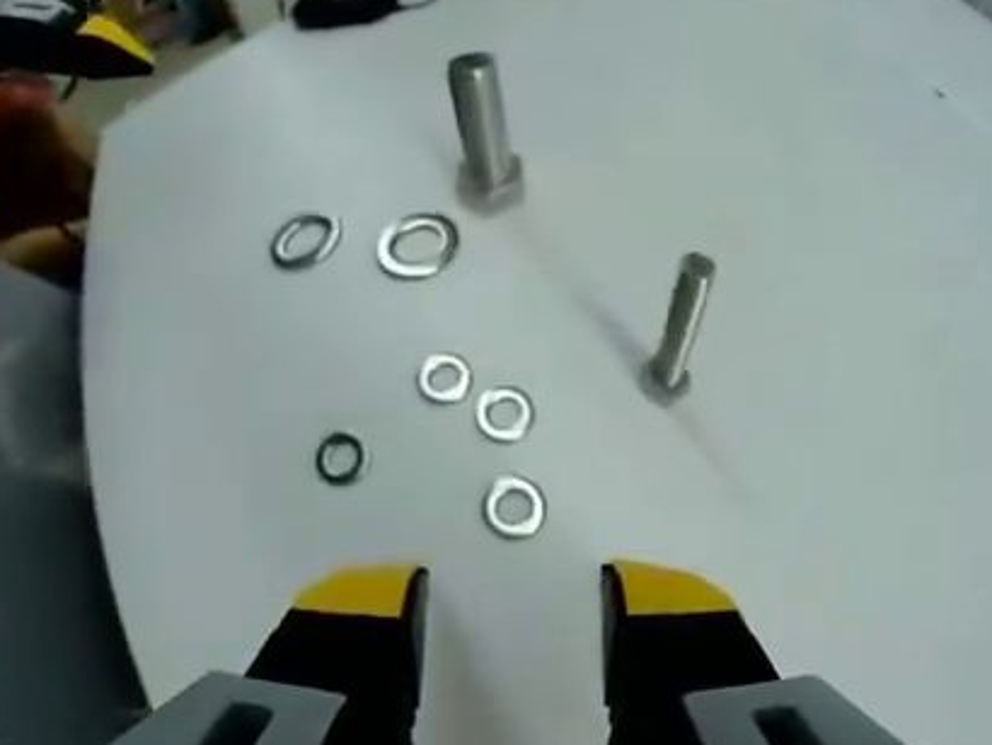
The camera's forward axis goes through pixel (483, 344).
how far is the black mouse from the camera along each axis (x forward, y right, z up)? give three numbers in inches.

14.5, -5.2, 11.8

